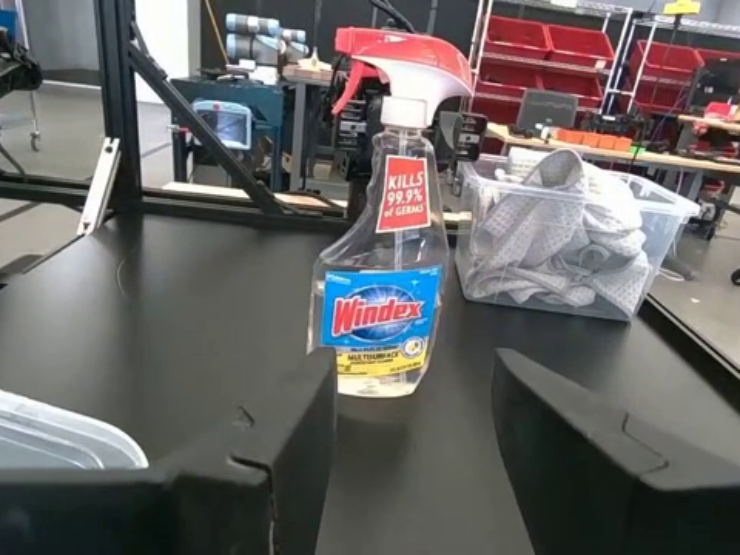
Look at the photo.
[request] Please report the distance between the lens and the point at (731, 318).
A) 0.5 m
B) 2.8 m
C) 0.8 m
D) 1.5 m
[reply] B)
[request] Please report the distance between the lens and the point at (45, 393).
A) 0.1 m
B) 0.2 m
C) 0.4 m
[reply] C)
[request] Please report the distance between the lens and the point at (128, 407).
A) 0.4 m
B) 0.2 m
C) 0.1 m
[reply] A)
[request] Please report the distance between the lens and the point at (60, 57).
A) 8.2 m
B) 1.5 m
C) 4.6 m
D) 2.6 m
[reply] C)
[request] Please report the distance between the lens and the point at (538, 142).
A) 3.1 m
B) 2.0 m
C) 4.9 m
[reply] A)
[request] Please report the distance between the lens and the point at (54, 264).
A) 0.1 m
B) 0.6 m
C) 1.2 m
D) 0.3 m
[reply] B)
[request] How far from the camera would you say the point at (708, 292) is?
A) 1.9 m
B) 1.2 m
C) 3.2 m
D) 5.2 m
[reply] C)
